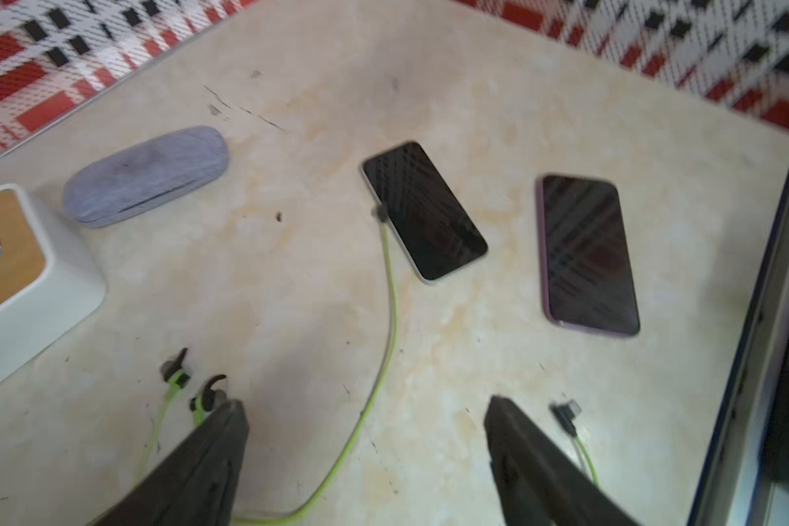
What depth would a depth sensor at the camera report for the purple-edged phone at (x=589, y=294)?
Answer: about 274 mm
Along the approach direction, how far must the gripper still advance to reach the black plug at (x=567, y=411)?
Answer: about 95 mm
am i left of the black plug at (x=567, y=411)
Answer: yep
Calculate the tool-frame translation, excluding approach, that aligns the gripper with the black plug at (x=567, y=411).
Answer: right: 149 mm; down: 130 mm
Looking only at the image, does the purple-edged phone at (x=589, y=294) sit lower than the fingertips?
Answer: nope
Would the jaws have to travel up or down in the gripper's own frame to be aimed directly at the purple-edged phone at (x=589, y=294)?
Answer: down
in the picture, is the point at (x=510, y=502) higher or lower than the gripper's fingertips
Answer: lower
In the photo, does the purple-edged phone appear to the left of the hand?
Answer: nope
